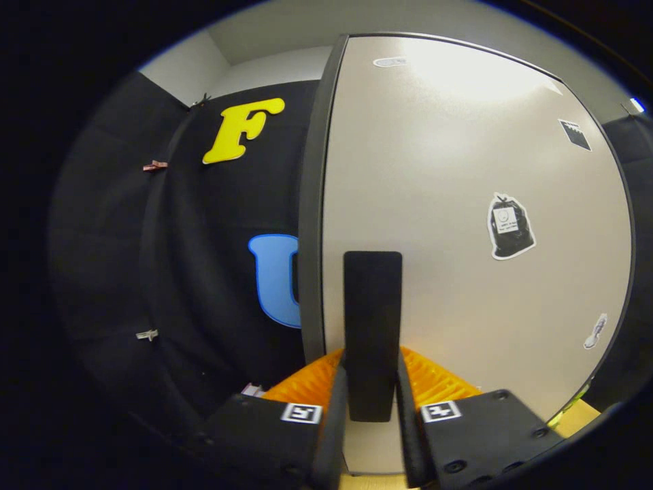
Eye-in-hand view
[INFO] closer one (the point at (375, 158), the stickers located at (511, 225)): the stickers located at (511, 225)
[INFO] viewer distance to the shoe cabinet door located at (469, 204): 12.1 cm
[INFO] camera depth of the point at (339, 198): 16.2 cm
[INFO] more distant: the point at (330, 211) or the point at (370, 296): the point at (330, 211)
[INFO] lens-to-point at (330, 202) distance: 16.2 cm
